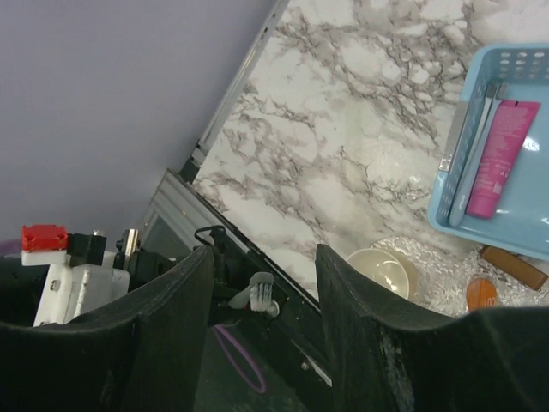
- Does the pink tube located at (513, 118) come after or before the image centre in a left-to-right scan? Format: JSON
- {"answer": "after"}
- Suppose two copies of the pink tube slid sideways at the same speed in opposite directions. Which way, right or left, is the one that exits the photo first going? Format: JSON
- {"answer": "right"}
